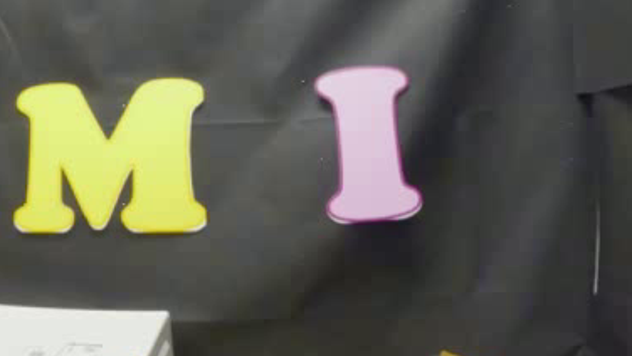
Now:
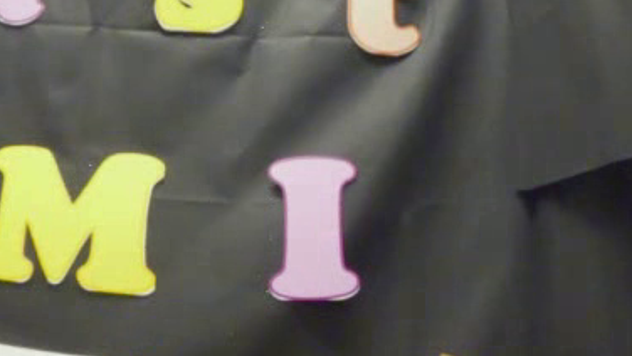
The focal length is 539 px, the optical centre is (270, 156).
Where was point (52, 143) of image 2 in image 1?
[78, 78]
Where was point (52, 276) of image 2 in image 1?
[96, 221]
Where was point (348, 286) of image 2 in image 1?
[410, 204]
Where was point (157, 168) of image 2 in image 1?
[194, 92]
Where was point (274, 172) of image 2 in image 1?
[321, 86]
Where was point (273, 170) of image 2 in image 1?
[319, 84]
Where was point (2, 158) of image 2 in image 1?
[26, 101]
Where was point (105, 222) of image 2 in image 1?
[145, 156]
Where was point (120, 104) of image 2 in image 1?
[146, 28]
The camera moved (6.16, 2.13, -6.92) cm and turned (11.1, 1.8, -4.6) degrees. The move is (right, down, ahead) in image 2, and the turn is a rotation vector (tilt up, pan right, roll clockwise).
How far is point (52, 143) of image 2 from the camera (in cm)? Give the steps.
Match in image 1: (78, 78)
Lens distortion: too large to triangulate
Depth ≈ 102.4 cm
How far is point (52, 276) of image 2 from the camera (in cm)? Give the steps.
Match in image 1: (96, 221)
Lens distortion: too large to triangulate
Depth ≈ 93.9 cm
